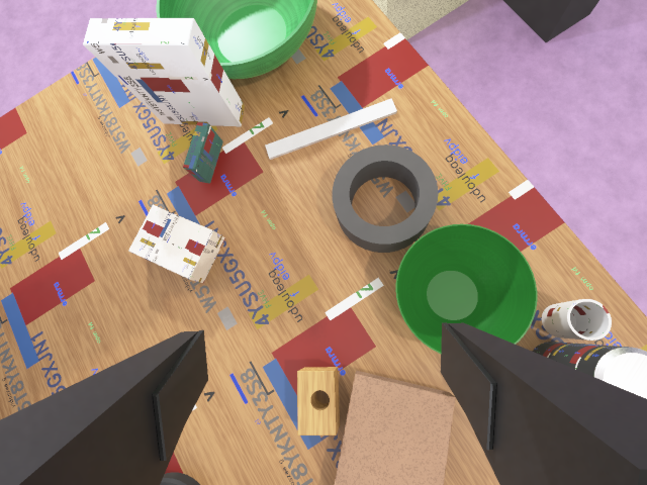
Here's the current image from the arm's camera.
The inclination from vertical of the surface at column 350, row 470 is 90 degrees.
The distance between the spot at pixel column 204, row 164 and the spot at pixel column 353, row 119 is 20 cm.
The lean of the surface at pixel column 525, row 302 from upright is 19 degrees.
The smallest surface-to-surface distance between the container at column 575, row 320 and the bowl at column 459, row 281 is 3 cm.
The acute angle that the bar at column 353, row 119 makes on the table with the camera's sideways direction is 18 degrees.
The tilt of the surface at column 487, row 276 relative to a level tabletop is 48 degrees.
